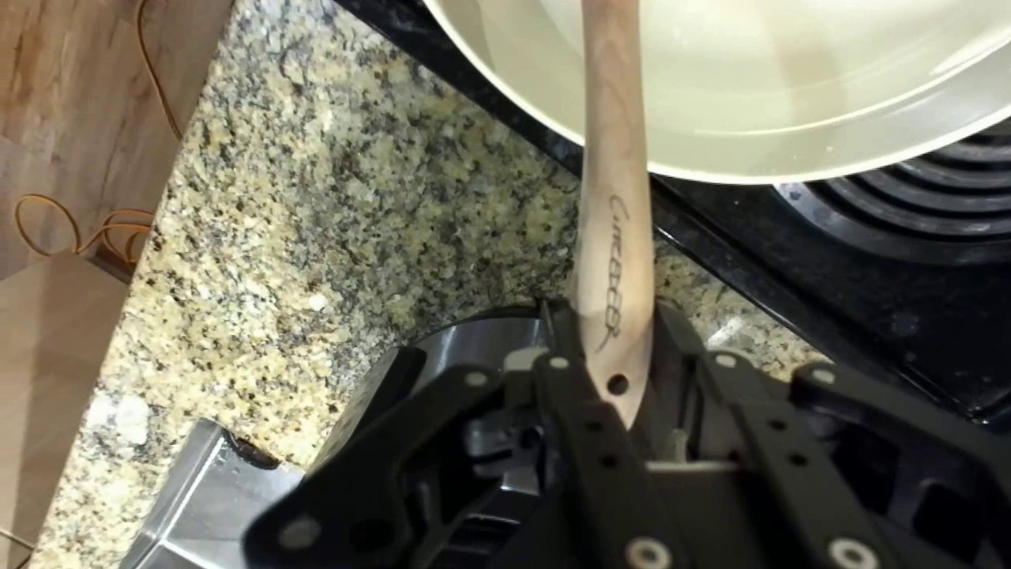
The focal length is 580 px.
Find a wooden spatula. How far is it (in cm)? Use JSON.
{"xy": [612, 295], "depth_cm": 15.9}
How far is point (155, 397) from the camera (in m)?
0.517
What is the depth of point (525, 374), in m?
0.131
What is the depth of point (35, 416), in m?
1.127
